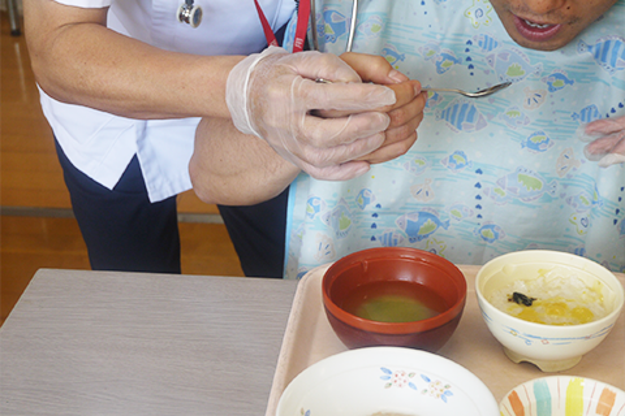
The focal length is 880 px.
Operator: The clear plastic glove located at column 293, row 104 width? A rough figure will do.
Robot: 10 centimetres
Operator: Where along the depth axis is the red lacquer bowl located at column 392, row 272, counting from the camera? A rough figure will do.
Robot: 76 centimetres
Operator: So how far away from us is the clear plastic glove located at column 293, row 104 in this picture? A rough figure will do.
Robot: 75 centimetres
